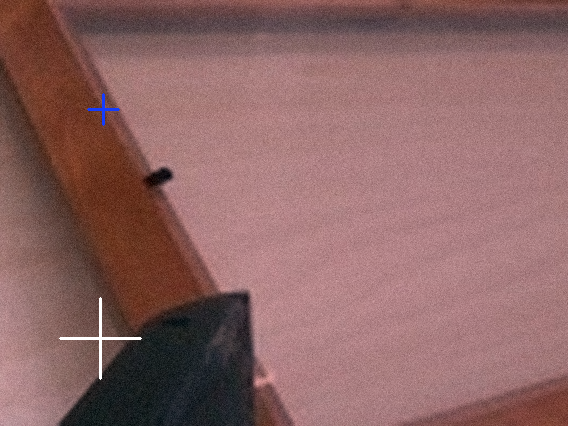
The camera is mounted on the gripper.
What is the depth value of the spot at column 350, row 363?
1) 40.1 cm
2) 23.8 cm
2

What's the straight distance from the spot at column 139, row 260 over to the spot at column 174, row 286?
0.9 cm

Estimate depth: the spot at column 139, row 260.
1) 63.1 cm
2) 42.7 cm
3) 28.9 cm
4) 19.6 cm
4

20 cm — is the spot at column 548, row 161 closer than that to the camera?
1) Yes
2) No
2

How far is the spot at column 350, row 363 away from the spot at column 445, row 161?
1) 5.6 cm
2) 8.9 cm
2

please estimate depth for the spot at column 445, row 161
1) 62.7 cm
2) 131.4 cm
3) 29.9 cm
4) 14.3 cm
3

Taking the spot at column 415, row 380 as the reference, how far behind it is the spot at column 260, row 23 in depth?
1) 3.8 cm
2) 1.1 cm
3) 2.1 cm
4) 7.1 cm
4

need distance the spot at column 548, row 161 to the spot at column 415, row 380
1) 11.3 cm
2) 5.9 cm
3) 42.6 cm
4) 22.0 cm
1

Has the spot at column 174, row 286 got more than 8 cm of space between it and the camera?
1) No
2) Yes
2

